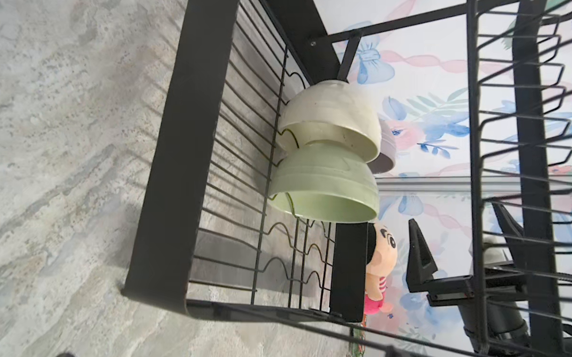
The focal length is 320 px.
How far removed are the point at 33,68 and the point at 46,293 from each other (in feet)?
0.366

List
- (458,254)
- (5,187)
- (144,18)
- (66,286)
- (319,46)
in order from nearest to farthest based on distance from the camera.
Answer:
(5,187) < (66,286) < (144,18) < (319,46) < (458,254)

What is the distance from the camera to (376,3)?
1.523ft

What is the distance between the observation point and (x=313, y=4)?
0.325 meters

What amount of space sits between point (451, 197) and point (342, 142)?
711mm

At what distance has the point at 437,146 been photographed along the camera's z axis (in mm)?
803

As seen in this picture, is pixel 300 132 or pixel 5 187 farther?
pixel 300 132

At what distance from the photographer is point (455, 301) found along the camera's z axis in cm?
41.3

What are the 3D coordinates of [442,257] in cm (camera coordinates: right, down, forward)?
(38.9, 19.1, 89.5)

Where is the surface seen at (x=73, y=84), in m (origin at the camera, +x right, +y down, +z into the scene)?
(-0.121, -0.050, 0.167)

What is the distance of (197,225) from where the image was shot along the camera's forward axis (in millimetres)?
162

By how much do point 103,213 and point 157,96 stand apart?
0.292 feet

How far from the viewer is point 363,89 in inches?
24.87

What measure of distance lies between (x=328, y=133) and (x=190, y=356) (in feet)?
0.778

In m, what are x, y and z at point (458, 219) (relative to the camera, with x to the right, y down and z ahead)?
(0.436, 0.100, 0.913)

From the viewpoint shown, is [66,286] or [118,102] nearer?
[66,286]

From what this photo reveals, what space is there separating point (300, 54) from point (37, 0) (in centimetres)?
28.5

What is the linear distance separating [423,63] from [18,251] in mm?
587

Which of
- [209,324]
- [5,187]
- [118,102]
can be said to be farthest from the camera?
[209,324]

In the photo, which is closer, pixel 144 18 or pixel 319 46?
pixel 144 18

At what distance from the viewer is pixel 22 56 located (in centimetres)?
14.3

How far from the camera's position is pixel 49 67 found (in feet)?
0.508

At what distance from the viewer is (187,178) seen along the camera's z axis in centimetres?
17.4
